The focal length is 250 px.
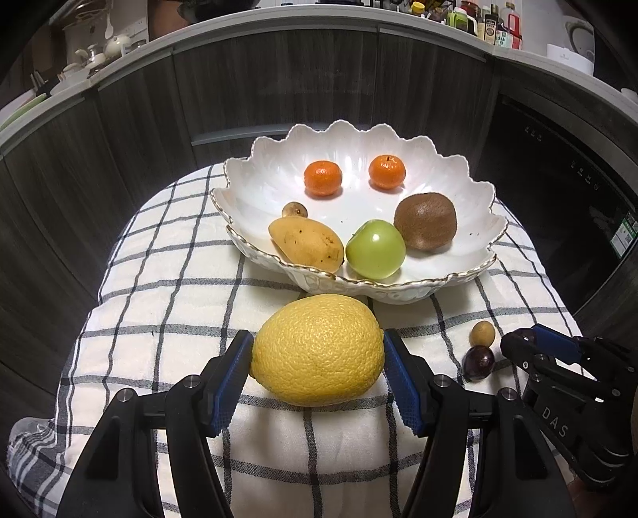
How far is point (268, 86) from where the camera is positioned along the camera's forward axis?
55.1 centimetres

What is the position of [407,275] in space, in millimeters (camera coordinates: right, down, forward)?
(81, 4, 208)

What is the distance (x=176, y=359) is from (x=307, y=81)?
722 mm

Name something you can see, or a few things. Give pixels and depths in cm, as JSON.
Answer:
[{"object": "checked cloth", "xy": [168, 287], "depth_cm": 21.1}, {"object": "white scalloped bowl", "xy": [255, 187], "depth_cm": 25.7}, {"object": "large yellow lemon", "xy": [317, 349], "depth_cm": 9.0}]

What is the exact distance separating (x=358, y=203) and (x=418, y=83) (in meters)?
0.585

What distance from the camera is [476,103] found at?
20.68 inches

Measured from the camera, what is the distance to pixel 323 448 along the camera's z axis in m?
0.129

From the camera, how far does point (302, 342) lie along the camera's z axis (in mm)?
92

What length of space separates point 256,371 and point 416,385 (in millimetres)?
67

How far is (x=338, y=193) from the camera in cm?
29.0

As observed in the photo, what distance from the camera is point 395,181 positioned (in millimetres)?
277

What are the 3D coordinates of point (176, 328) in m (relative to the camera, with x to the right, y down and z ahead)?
(-0.120, 0.050, 0.183)

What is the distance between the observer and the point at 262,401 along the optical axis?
0.150 metres

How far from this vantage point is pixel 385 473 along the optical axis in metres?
0.114

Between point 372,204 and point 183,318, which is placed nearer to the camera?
point 183,318

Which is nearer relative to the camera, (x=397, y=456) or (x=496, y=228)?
(x=397, y=456)

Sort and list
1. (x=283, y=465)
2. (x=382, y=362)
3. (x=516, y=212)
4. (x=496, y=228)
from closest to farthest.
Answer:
1. (x=382, y=362)
2. (x=283, y=465)
3. (x=496, y=228)
4. (x=516, y=212)

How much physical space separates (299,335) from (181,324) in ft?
0.478
